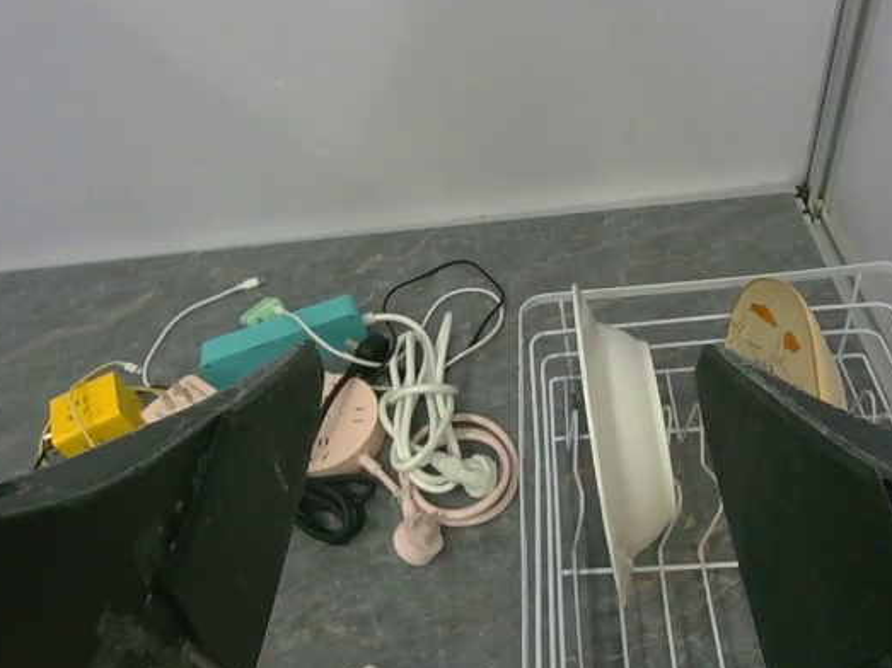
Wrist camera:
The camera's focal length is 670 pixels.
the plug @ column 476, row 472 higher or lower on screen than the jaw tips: Lower
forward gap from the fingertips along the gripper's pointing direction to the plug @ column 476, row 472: 5.5 inches
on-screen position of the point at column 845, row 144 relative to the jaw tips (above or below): Above
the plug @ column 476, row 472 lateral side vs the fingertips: Left
